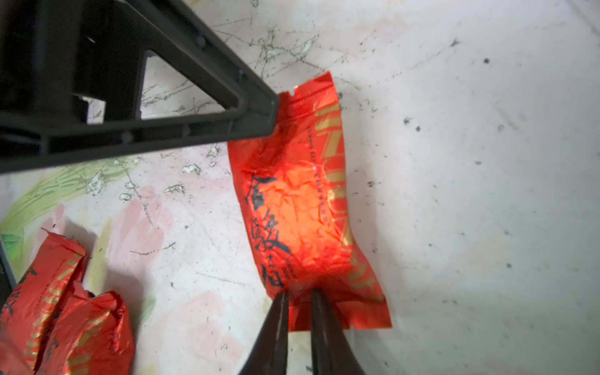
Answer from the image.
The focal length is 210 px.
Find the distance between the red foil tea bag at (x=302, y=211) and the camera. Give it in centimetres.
8.1 centimetres
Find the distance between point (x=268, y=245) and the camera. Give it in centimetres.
8.5 centimetres
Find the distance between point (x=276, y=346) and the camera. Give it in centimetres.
6.7 centimetres
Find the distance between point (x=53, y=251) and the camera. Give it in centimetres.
17.4 centimetres
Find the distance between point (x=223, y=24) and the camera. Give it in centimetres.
17.0 centimetres
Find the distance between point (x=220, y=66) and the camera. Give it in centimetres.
7.1 centimetres
